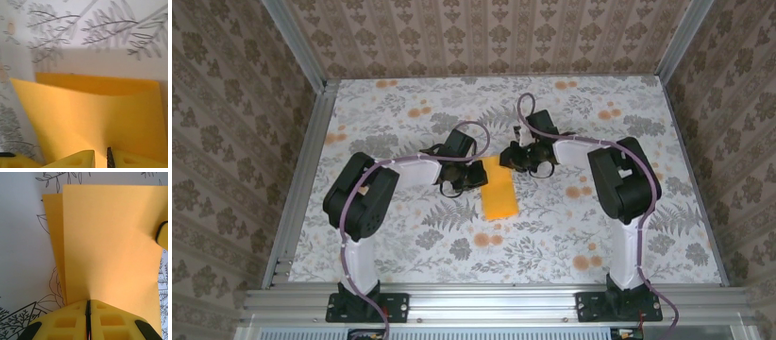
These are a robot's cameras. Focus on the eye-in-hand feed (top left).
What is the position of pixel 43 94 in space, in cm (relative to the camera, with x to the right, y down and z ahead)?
(-2.3, 0.6, 13.8)

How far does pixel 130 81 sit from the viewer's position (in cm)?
9.6

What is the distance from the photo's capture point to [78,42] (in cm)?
11.5

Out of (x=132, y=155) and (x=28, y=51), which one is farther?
(x=28, y=51)

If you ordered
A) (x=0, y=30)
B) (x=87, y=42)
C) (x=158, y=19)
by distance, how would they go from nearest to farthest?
(x=158, y=19) < (x=87, y=42) < (x=0, y=30)

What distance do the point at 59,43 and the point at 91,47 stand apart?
0.078 feet

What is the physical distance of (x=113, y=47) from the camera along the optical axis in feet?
0.326

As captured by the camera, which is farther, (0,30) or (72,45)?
(0,30)

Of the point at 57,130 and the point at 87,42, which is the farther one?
the point at 57,130

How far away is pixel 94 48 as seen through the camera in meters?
0.108

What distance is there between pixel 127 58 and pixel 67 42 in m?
0.038

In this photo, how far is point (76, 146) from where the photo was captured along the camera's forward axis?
0.403 ft

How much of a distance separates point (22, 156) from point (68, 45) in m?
0.090

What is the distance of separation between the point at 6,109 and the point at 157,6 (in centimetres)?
15.1

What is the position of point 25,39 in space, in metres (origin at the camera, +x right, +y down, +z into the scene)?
(-0.038, -0.029, 0.151)

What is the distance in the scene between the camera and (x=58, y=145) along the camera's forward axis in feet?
0.465

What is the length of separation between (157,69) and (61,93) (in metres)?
0.053

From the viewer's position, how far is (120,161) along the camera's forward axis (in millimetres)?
78

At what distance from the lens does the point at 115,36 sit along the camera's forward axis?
0.097 m

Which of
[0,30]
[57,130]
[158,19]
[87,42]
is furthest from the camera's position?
[0,30]

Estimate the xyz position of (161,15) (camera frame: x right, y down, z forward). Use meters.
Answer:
(0.028, -0.025, 0.080)

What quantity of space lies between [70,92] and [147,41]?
0.045 metres

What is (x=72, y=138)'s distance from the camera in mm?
123
